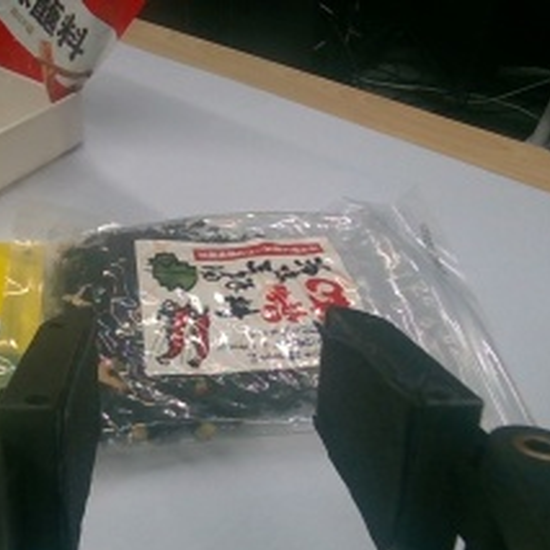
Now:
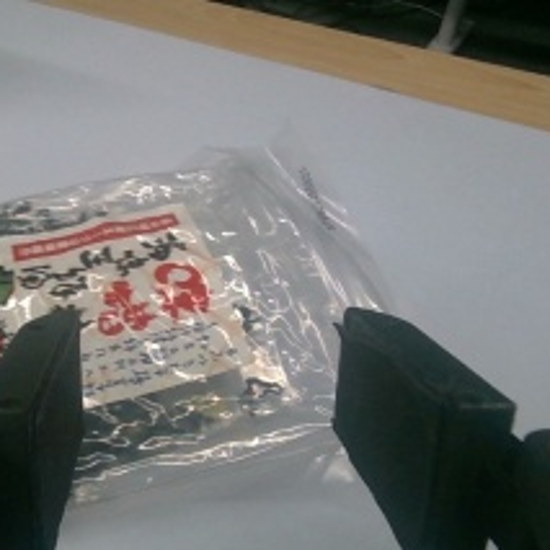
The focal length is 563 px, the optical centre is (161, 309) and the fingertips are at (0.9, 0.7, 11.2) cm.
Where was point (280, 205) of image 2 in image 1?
[404, 249]
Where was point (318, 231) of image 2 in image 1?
[435, 273]
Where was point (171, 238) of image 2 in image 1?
[319, 261]
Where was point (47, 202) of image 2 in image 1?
[218, 222]
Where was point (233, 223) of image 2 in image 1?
[367, 257]
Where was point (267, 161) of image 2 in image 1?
[393, 215]
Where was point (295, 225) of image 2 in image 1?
[416, 266]
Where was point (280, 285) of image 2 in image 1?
[404, 307]
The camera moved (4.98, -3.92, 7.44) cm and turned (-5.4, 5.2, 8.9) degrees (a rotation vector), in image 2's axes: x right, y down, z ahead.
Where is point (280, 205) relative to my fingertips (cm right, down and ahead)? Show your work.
Match in image 1: (404, 249)
Lens distortion: small
Without the rotation = (404, 249) rotated by (5.4, -5.2, -8.9) degrees = (333, 165)
Shift in x = 333 − 280 = 53 px
Pixels from centre = 333 − 161 = 172 px
Depth = (focal length × move right − pixels from centre × move ahead) ÷ shift = (563 × 4.98 − 172 × 7.44) ÷ 53 = (2803.74 − 1279.68) ÷ 53 = 1524.06 ÷ 53 = 28.8 cm
Right of the camera = (x − centre x) × depth ÷ focal length = (280 − 161) × 28.8 ÷ 563 = 6.1 cm
Down from the camera = (y − centre y) × depth ÷ focal length = (205 − 309) × 28.8 ÷ 563 = -5.3 cm
Offset = (right, down, depth) − fingertips = (6.1, -5.3, 28.8) − (0.9, 0.7, 11.2) = (5.2, -6.0, 17.6) cm
Between the fingers? no
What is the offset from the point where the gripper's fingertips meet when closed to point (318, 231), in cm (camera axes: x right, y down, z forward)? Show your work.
Match in image 1: (435, 273)
Lens distortion: small
Without the rotation = (435, 273) rotated by (5.4, -5.2, -8.9) degrees = (365, 185)
Shift in x = 365 − 318 = 47 px
Pixels from centre = 365 − 161 = 204 px
Depth = (focal length × move right − pixels from centre × move ahead) ÷ shift = (563 × 4.98 − 204 × 7.44) ÷ 47 = (2803.74 − 1517.76) ÷ 47 = 1285.98 ÷ 47 = 27.4 cm
Right of the camera = (x − centre x) × depth ÷ focal length = (318 − 161) × 27.4 ÷ 563 = 7.6 cm
Down from the camera = (y − centre y) × depth ÷ focal length = (231 − 309) × 27.4 ÷ 563 = -3.8 cm
Offset = (right, down, depth) − fingertips = (7.6, -3.8, 27.4) − (0.9, 0.7, 11.2) = (6.7, -4.5, 16.2) cm
Between the fingers? no
